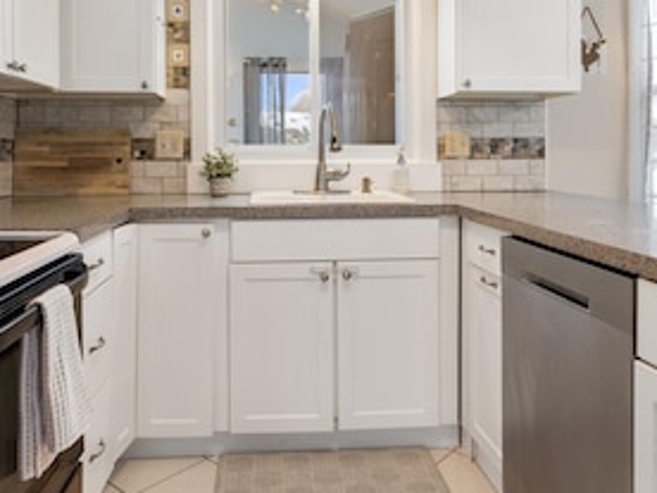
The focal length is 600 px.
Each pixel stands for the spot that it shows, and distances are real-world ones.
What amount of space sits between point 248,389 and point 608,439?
1.30 meters

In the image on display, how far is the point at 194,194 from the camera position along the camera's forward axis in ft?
8.91

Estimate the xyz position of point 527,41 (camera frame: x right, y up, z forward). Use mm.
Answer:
(854, 893, 2518)

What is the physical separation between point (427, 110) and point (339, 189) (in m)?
0.56

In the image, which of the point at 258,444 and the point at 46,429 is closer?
the point at 46,429

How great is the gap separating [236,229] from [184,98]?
88 cm

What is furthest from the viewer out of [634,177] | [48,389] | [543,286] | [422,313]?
[634,177]

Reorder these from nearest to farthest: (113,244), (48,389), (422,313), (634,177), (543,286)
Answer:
(48,389) < (543,286) < (113,244) < (422,313) < (634,177)

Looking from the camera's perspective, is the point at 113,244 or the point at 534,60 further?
the point at 534,60

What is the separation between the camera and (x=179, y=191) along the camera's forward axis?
108 inches

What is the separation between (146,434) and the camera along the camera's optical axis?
2240mm

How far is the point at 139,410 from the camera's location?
223 centimetres

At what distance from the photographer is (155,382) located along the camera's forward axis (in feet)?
7.28

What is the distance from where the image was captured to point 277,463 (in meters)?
2.24

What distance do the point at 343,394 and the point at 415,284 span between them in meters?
0.48

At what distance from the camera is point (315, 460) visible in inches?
89.2

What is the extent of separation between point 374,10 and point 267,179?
38.3 inches

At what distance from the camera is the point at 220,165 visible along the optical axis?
2593 mm

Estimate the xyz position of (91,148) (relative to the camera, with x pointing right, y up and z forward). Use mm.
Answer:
(-1053, 445, 2613)

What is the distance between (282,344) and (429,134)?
4.09ft

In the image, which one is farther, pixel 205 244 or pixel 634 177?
pixel 634 177

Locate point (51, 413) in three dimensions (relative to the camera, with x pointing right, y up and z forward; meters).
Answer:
(-0.53, -0.31, 1.17)

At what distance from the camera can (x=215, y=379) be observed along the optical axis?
2244mm
